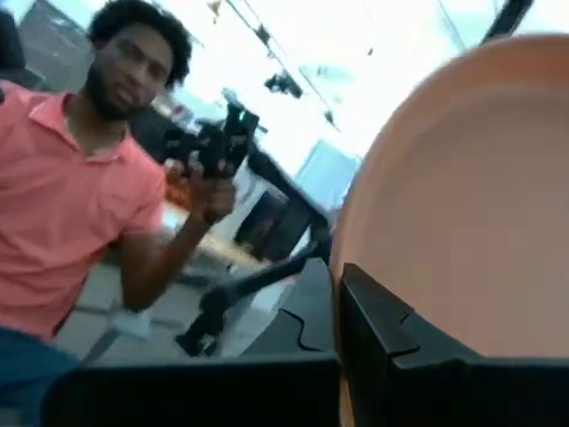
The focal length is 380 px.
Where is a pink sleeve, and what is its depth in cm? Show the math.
Pixel: (145, 224)
Opposite edges: (140, 232), (164, 177)
Apparent span = √((164 − 140)² + (232 − 177)²) = 60 px
Physical span ≈ 12.4 cm
Depth = focal length × physical span / apparent span = 380 × 12.4 / 60 = 78.5 cm
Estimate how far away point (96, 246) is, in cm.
75.4
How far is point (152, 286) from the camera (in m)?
0.775
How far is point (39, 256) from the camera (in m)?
0.685
